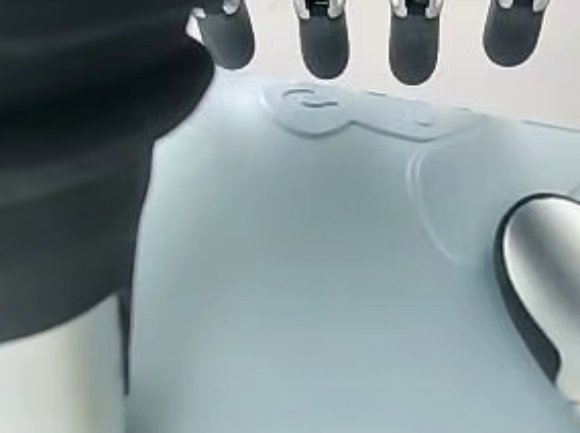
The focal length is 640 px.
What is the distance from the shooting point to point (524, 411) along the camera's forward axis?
8.7 cm

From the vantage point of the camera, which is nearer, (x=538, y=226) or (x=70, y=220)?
(x=70, y=220)

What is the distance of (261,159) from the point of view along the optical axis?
97 mm

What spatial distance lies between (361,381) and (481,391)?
1.6 cm

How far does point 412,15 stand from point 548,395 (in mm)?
101

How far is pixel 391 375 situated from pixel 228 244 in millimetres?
29

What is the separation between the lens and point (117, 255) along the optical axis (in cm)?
6.5

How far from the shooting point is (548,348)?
74mm

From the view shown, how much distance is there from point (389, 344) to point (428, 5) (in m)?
0.10

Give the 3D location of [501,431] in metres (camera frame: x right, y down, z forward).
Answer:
(0.029, 0.029, 0.087)

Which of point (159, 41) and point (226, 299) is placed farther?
point (226, 299)

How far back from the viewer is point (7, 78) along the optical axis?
0.160 feet

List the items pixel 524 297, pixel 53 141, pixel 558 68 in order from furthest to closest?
pixel 558 68, pixel 524 297, pixel 53 141

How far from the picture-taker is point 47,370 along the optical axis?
0.215ft

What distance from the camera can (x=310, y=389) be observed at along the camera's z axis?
89 millimetres

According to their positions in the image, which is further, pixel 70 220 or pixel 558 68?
pixel 558 68

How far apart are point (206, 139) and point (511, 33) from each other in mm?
93

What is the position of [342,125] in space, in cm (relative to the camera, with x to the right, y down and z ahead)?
(0.8, -1.4, 9.9)

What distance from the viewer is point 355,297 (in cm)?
9.0

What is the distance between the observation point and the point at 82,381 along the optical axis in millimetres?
69

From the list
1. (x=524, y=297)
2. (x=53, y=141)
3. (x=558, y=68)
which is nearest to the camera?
(x=53, y=141)

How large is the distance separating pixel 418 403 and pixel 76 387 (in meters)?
0.04

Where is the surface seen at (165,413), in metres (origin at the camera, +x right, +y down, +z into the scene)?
(-0.016, 0.026, 0.090)
